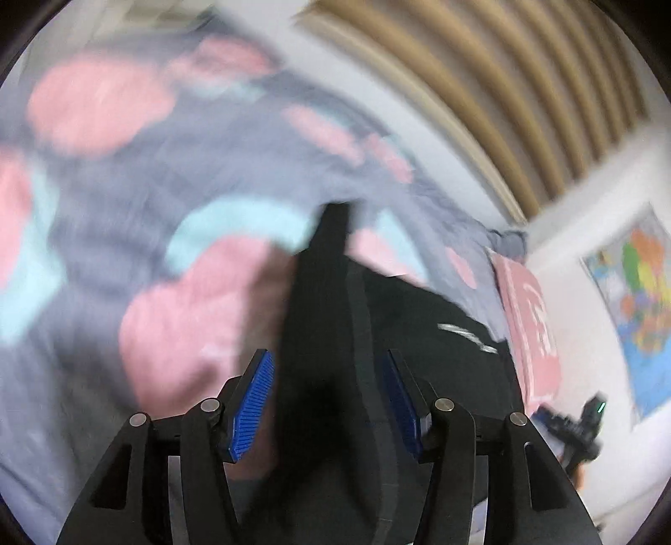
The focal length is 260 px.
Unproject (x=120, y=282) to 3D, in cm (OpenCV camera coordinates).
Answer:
(-15.8, -0.2, 14.8)

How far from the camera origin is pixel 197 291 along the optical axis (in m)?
0.19

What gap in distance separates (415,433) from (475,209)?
4.270 feet

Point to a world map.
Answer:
(637, 302)

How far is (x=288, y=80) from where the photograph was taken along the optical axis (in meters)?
0.62

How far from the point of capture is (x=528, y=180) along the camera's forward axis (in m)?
0.88

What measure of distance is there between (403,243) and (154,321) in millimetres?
483

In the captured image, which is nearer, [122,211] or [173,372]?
[173,372]

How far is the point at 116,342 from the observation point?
125mm

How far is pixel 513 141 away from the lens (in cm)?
75.8

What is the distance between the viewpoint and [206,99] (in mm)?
325

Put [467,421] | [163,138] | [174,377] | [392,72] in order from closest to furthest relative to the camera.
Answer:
[467,421]
[174,377]
[163,138]
[392,72]

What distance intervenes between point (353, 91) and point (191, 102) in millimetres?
693

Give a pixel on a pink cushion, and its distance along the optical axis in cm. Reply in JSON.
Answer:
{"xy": [532, 319], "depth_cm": 79.0}

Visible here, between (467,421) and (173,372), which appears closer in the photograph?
(467,421)

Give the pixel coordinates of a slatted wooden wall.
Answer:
[482,84]

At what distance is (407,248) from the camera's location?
1.763 ft

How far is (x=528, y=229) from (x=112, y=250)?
1.53 metres

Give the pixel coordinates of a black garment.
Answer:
(419, 336)

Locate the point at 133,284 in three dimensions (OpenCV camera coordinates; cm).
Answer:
(-14.9, 0.0, 15.5)

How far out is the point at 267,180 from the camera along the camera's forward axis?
12.68 inches
